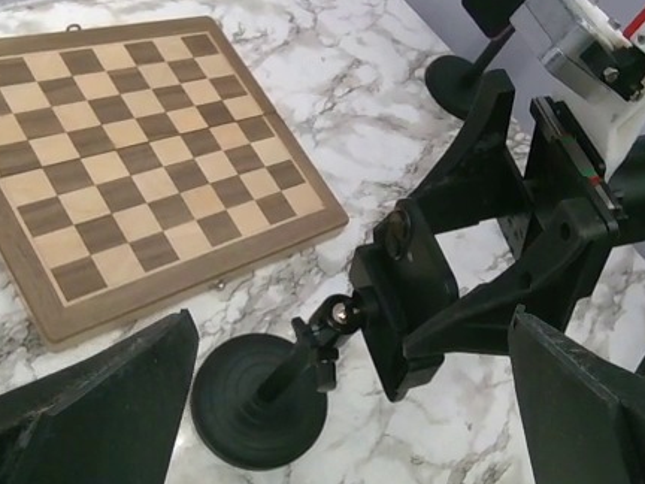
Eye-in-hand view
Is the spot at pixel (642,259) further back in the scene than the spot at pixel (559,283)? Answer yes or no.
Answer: yes
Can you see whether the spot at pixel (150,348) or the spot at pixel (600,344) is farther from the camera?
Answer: the spot at pixel (600,344)
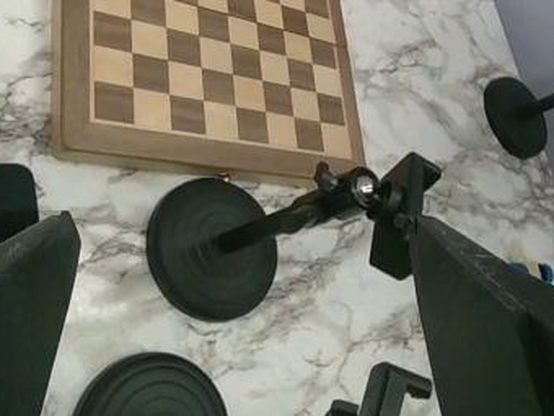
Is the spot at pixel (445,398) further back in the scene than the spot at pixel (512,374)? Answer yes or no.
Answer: yes
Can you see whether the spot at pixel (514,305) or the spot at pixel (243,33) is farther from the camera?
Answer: the spot at pixel (243,33)
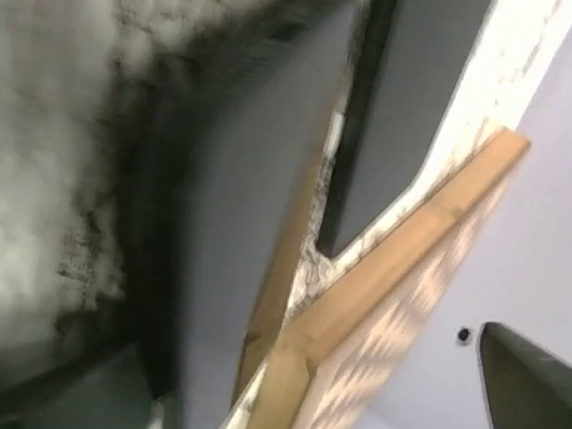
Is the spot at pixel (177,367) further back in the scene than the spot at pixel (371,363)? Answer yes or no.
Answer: no
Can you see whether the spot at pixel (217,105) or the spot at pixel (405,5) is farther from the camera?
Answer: the spot at pixel (405,5)
